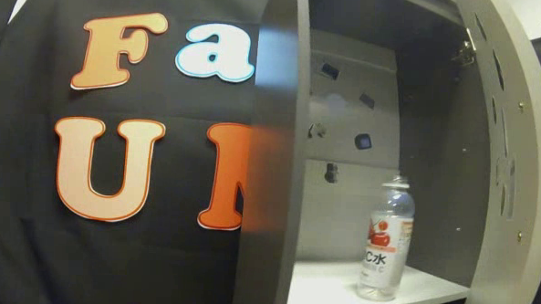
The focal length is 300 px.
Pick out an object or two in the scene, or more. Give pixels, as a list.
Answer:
- door (512, 152)
- clear bottle (386, 239)
- grey cabinet (270, 216)

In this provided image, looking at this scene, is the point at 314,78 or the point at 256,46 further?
the point at 256,46

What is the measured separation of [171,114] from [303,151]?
1.746ft

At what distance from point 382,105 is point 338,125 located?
150 mm

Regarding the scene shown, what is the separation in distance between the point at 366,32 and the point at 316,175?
0.425 m

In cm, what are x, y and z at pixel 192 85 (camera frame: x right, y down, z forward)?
(-20.8, -21.4, 77.0)

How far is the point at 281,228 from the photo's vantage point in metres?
0.312

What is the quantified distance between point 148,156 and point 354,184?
51.0 centimetres

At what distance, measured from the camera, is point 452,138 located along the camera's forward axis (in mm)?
508

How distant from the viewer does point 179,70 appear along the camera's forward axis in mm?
772

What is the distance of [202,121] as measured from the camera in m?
0.749

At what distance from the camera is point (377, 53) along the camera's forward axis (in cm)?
72.0

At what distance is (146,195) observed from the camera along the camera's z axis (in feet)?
2.239

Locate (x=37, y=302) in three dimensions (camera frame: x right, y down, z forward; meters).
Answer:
(-0.714, 0.520, 0.573)

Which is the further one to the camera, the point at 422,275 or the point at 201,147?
the point at 201,147

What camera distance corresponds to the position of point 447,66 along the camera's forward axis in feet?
1.716

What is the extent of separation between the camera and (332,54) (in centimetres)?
68.7

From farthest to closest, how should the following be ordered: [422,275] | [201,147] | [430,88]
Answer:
[201,147] → [430,88] → [422,275]
